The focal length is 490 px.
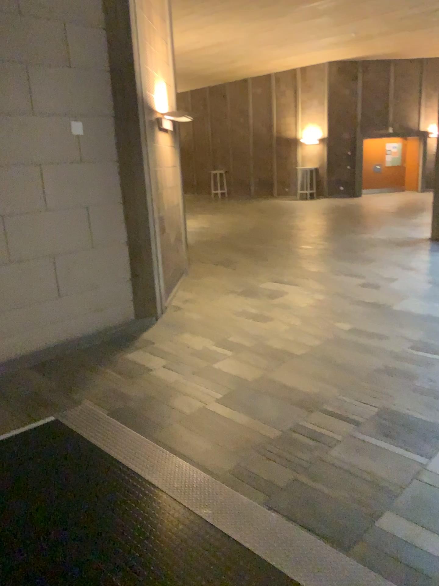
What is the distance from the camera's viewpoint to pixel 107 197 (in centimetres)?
472

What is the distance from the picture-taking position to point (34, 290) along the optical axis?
170 inches

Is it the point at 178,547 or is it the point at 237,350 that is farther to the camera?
the point at 237,350

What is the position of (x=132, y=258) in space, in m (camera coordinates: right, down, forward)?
(-0.88, -0.29, 4.99)

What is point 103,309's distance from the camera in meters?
4.88

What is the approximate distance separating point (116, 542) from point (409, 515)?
1.32 m

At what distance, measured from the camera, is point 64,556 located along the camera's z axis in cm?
201

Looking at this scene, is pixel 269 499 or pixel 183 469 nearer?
pixel 269 499

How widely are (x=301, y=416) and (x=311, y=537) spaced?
1051 millimetres

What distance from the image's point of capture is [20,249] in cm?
416

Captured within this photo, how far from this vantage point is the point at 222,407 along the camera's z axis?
10.7 ft

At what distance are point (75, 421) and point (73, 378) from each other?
744 millimetres

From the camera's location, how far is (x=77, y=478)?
2533 mm

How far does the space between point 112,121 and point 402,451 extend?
376 centimetres

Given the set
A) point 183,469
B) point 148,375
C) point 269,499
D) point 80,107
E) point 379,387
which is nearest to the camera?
point 269,499

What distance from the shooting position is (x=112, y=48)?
4484 millimetres

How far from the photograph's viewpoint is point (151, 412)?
324cm

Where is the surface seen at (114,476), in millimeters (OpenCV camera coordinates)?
(-548, 996, 2551)

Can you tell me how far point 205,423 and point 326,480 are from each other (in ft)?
2.90

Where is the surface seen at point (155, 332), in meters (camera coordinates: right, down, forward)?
(-0.62, 0.44, 4.74)

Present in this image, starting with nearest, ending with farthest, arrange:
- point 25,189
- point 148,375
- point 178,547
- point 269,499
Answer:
1. point 178,547
2. point 269,499
3. point 148,375
4. point 25,189

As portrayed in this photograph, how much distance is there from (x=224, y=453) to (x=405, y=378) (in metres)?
1.59

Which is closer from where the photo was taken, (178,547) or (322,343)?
(178,547)
